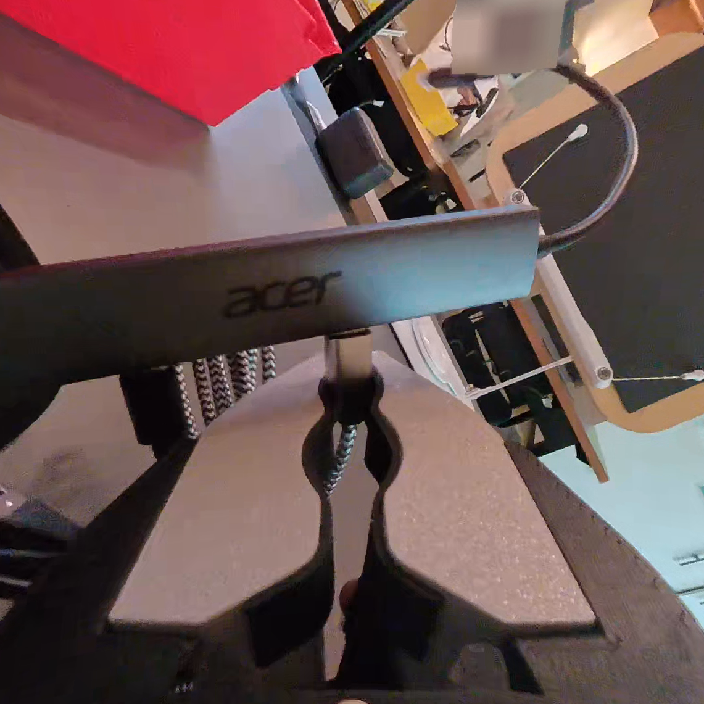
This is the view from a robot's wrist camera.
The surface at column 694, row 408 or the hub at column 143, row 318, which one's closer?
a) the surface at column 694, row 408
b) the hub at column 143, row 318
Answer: b) the hub at column 143, row 318
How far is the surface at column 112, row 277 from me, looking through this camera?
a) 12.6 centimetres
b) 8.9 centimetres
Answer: b) 8.9 centimetres
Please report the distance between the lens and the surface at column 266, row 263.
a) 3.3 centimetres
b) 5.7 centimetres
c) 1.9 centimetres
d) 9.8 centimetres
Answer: d) 9.8 centimetres
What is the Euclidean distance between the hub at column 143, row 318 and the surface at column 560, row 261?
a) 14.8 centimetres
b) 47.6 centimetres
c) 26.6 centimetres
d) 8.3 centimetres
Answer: b) 47.6 centimetres
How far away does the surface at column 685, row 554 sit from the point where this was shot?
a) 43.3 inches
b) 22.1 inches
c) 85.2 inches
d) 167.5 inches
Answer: d) 167.5 inches
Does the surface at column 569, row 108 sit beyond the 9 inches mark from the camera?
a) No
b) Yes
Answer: b) Yes
